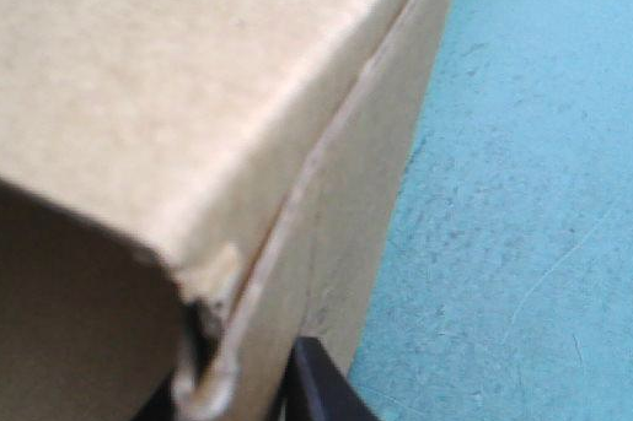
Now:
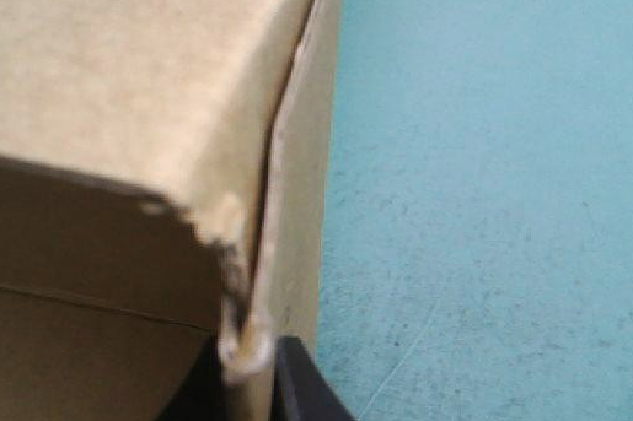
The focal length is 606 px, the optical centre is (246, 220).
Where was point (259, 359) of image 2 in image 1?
moved
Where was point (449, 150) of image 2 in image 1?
[630, 67]
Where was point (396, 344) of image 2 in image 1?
[571, 230]
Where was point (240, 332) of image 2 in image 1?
moved
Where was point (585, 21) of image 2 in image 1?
out of view
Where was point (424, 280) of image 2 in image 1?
[602, 178]
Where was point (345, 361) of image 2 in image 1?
[518, 239]
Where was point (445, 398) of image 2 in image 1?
[621, 282]
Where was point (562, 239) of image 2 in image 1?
out of view
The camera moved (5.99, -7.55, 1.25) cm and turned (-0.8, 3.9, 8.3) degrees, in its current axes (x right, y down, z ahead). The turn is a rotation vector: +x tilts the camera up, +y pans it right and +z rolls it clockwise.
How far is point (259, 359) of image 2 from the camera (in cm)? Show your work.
Match in image 1: it moved, so can't triangulate
Depth: about 8.8 cm
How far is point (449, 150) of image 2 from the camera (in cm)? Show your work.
Match in image 1: (630, 67)
Lens distortion: small
Without the rotation = (630, 67) rotated by (0.8, -3.9, -8.3) degrees = (551, 15)
Parallax in y = 15 - 150 = -135 px
Pixels from centre = 15 - 220 = -205 px
Depth = (focal length * move down - pixels from centre * move ahead) / parallax = (606 * (-7.55) - (-205) * 1.25) / (-135) = (-4575.3 - (-256.25)) / (-135) = -4319.05 / (-135) = 32.0 cm
